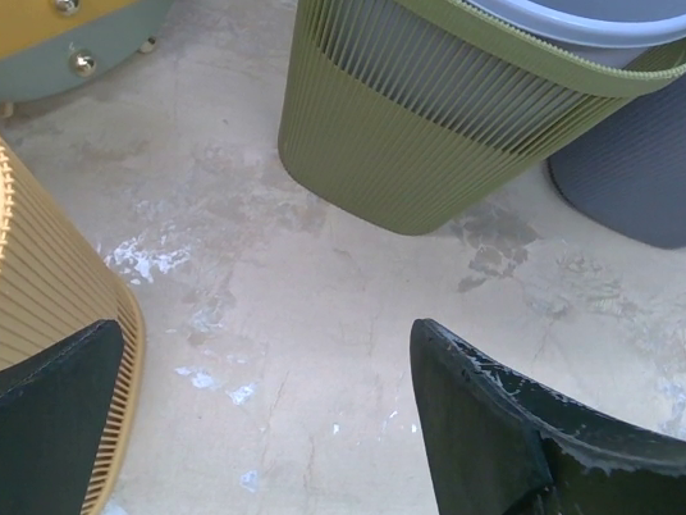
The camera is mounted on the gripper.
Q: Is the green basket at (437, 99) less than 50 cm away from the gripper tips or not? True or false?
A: True.
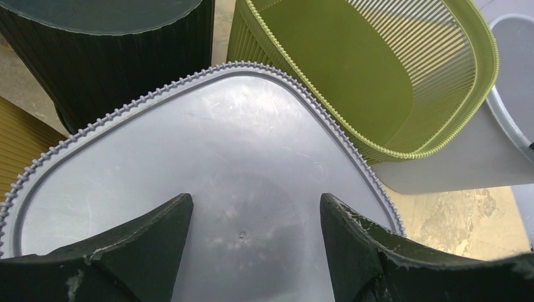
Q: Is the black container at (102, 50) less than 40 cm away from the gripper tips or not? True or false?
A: True.
